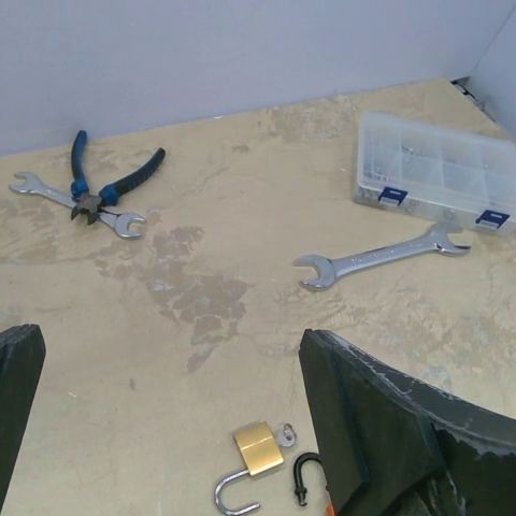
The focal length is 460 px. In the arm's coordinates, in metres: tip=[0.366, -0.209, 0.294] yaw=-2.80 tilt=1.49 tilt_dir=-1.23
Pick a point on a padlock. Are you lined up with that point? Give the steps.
Padlock: pixel (259, 445)
Going straight down, the gripper lands at: (159, 502)
Offset right in the picture ≈ 0.081 m
Offset up in the picture ≈ 0.041 m
Picture right, in the arm's axes = (cos(yaw), sin(yaw)) = (cos(-2.80), sin(-2.80)) = (-0.942, -0.335)
Picture up, in the arm's axes = (-sin(yaw), cos(yaw)) = (0.335, -0.942)
Move = offset right * picture right + offset up * picture up = 0.081 * (-0.942, -0.335) + 0.041 * (0.335, -0.942) = (-0.063, -0.066) m
Goal = tip + move = (0.366, -0.209) + (-0.063, -0.066) = (0.303, -0.275) m
Distance to move = sqrt((-0.063)^2 + (-0.066)^2) = 0.091 m
Lined up (within 0.02 m)? 0.091 >= 0.02, so no
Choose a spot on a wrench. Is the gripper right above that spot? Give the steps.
Wrench: pixel (331, 269)
Going straight down, the gripper lands at: (159, 502)
Offset right in the picture ≈ 0.177 m
Offset up in the picture ≈ 0.229 m
Picture right, in the arm's axes = (cos(yaw), sin(yaw)) = (cos(-2.80), sin(-2.80)) = (-0.942, -0.335)
Picture up, in the arm's axes = (-sin(yaw), cos(yaw)) = (0.335, -0.942)
Move = offset right * picture right + offset up * picture up = 0.177 * (-0.942, -0.335) + 0.229 * (0.335, -0.942) = (-0.090, -0.275) m
Goal = tip + move = (0.366, -0.209) + (-0.090, -0.275) = (0.276, -0.484) m
Distance to move = sqrt((-0.090)^2 + (-0.275)^2) = 0.289 m
Lined up (within 0.02 m)? 0.289 >= 0.02, so no
